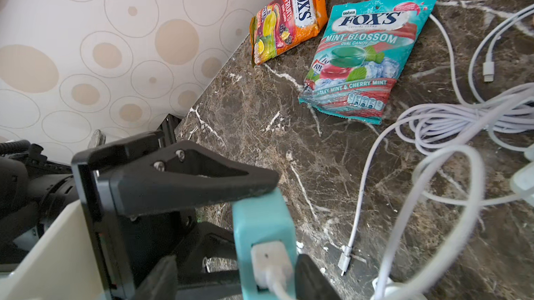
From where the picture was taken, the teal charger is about 100 millimeters away.
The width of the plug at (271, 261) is 15 millimeters.
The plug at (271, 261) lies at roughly 89 millimeters from the camera.
